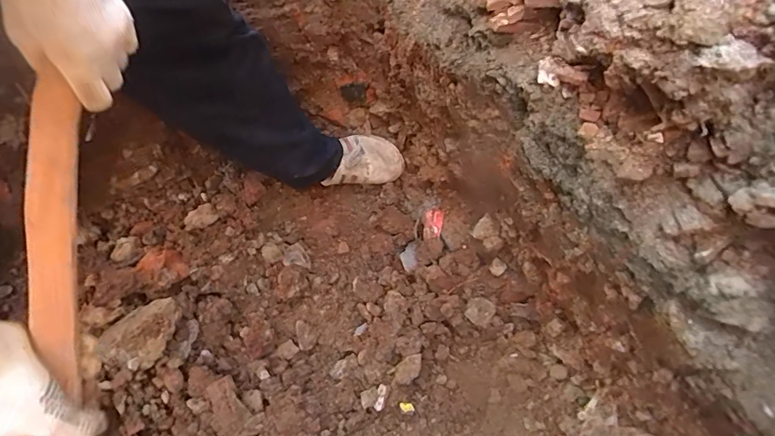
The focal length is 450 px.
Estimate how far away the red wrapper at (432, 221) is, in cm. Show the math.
Endpoints: (435, 208), (431, 238)
True size: about 5.6 cm
Size in pixels = sqrt((435 - 431)^2 + (238 - 208)^2) = 30 px
Distance = focal length * true size / size in pixels = 450 * 5.6 / 30 = 84.0 cm
